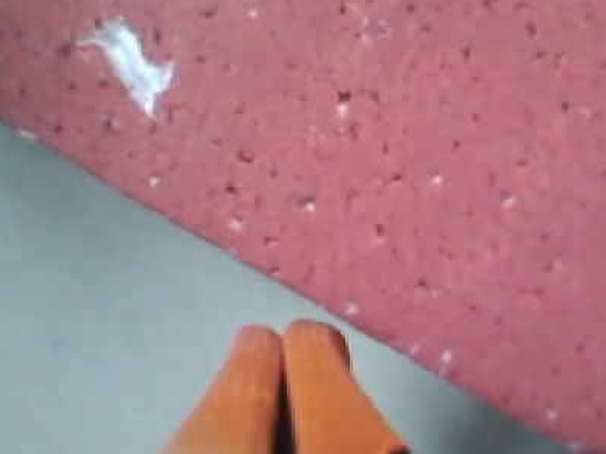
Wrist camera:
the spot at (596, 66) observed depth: 10.3 cm
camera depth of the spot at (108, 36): 10.9 cm
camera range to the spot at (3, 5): 11.1 cm
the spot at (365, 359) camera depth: 11.9 cm
